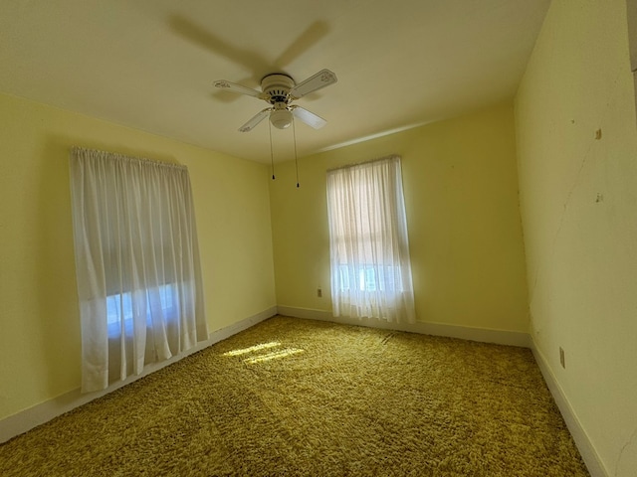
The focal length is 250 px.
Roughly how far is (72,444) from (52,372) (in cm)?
60

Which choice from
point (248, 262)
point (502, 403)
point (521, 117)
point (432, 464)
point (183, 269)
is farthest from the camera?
point (248, 262)

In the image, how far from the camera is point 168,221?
258 centimetres

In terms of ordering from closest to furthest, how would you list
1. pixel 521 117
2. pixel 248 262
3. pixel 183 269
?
pixel 521 117, pixel 183 269, pixel 248 262

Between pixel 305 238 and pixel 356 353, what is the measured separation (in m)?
1.76

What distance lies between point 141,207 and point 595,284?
323 centimetres

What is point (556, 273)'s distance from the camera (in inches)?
61.6

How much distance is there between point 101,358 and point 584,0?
3595 millimetres

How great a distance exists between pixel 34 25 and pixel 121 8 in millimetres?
462

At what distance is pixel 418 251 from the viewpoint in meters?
2.92

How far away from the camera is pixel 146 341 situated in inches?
92.3

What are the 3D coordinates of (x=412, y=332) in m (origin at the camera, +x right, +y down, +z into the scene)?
(1.13, 1.13, 2.99)

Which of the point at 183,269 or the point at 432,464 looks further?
the point at 183,269

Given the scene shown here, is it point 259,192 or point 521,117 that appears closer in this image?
point 521,117

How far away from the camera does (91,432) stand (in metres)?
1.72

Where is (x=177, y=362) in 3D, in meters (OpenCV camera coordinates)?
(-1.50, 1.32, 2.64)

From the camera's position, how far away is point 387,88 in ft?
6.58

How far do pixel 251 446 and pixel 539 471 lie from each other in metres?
1.54

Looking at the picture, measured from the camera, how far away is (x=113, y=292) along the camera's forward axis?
7.05 feet

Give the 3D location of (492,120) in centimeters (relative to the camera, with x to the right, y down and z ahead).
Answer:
(173, -117, 248)

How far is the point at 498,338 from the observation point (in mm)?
2541

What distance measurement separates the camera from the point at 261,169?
153 inches

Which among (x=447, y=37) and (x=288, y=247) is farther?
(x=288, y=247)
